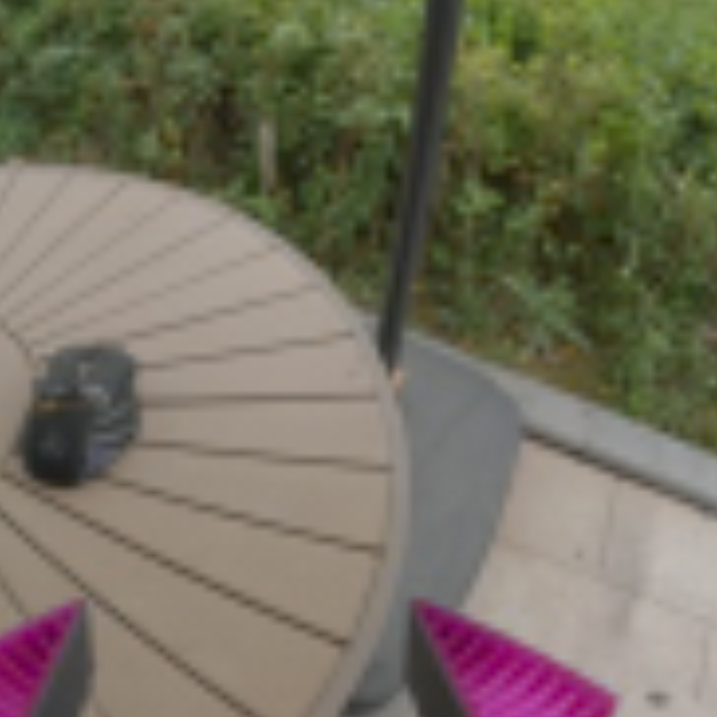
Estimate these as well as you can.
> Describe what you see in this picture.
A small dark object sits on a round, beige slatted surface outdoors, with a dark pole, pale paving and green bushes behind it, and two pink-and-grey gripper fingers at the bottom edge.
> Please identify which of the spot at (382, 216) and the mouse at (82, 413) is nearest the camera.
mouse at (82, 413)
> Give me the range from the camera to the spot at (382, 390). I need it in m. A rough figure will do. Digits only.
0.6
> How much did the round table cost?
I can't tell the table's price from the photo.
> What's the camera-distance offset of the spot at (681, 516) beyond the spot at (153, 390)? I need it in m. A rough figure will do. Digits only.
1.0
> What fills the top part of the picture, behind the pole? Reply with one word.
Bushes
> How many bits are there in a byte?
Eight bits
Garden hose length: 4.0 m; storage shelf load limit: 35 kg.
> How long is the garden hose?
The garden hose is 4.0 m long.
> Can you see whether the spot at (3, 19) or the spot at (697, 586) is farther from the camera?
spot at (3, 19)
